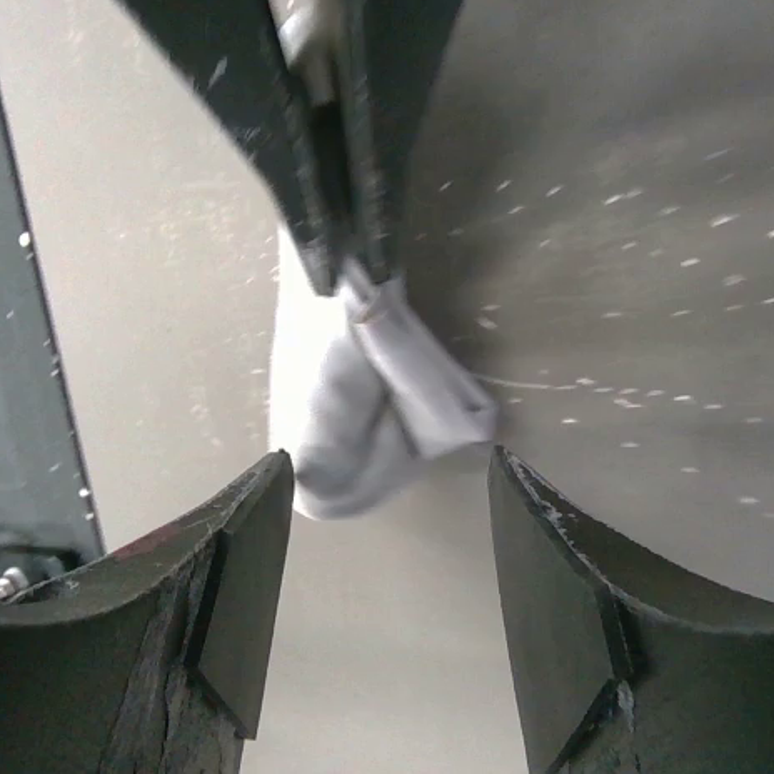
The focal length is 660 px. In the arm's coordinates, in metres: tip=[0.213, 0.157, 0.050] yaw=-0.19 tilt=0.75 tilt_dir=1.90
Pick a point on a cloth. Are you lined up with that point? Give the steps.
Cloth: pixel (371, 399)
Where the gripper would land if it went straight down: (428, 438)
Offset right in the image ≈ -0.010 m
Offset up in the image ≈ 0.012 m
Image right, in the arm's axes = (cos(yaw), sin(yaw)) = (cos(-0.19), sin(-0.19)) = (0.982, -0.189)
Image up, in the arm's axes = (-sin(yaw), cos(yaw)) = (0.189, 0.982)
Move = offset right × image right + offset up × image up = -0.010 × (0.982, -0.189) + 0.012 × (0.189, 0.982) = (-0.008, 0.014) m
New position = tip + move = (0.213, 0.157) + (-0.008, 0.014) = (0.205, 0.171) m
Distance to move = √((-0.008)² + 0.014²) = 0.016 m
Lined up (within 0.02 m)? 0.016 < 0.02, so yes
